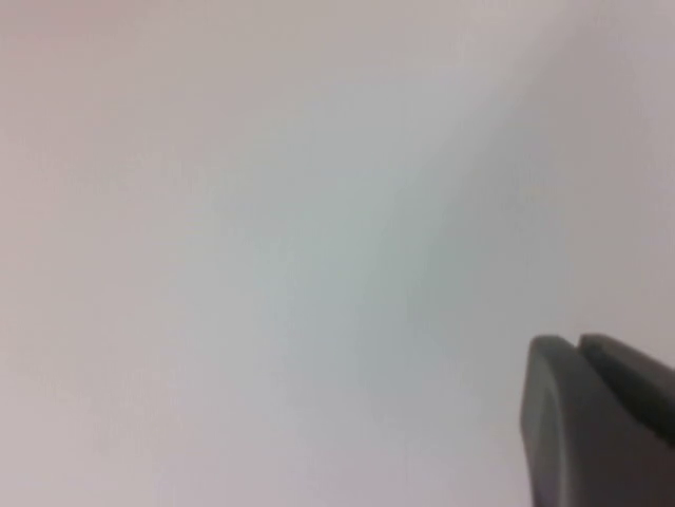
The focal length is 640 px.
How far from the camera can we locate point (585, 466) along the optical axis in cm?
7.3

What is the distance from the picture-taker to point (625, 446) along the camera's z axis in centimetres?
7.8

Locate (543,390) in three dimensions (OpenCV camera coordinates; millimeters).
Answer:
(35, 21, 109)

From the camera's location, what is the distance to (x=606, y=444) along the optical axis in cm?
7.8

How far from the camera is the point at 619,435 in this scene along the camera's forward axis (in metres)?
0.080

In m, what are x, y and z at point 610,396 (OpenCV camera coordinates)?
(0.039, 0.018, 0.091)

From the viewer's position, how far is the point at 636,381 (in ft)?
0.317

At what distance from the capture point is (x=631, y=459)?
74mm

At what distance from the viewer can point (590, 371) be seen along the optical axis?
3.87 inches

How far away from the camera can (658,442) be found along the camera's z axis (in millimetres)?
79

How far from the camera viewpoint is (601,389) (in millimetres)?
93
